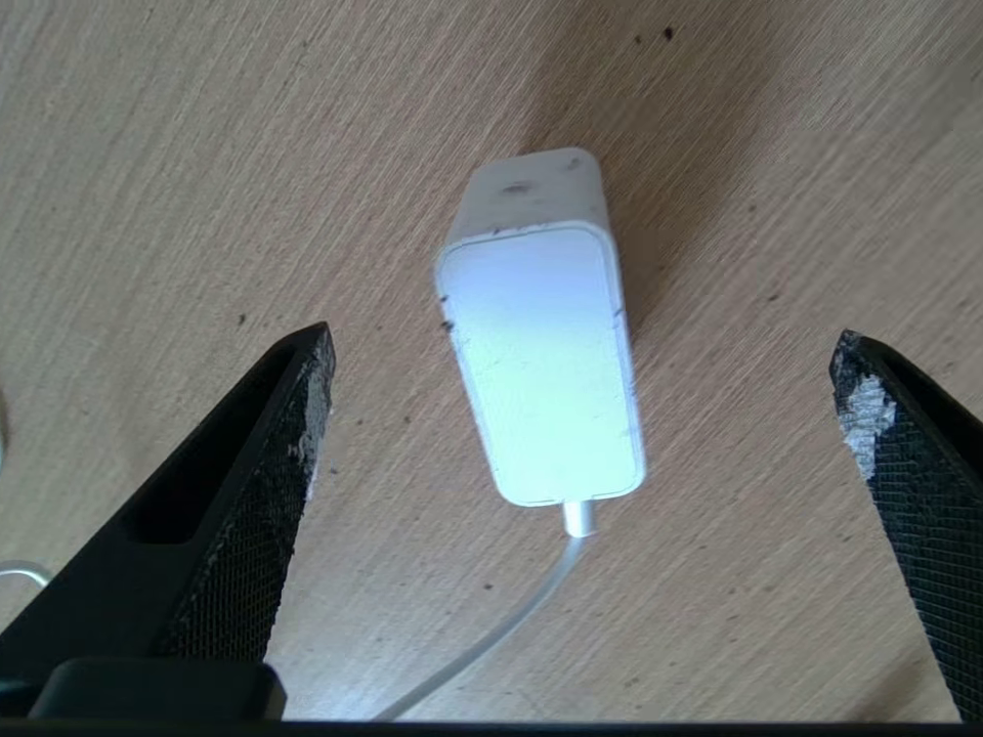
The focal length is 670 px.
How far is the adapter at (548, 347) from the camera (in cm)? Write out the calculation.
Physical size ≈ 2.9 cm
Edges: (459, 366), (627, 331)
Apparent size = √((627 - 459)² + (366 - 331)²) = 172 px
Depth = focal length × physical size / apparent size = 670 × 2.9 / 172 = 11.3 cm
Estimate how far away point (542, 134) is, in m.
0.156
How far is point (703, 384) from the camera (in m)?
0.175
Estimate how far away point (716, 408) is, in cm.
17.7
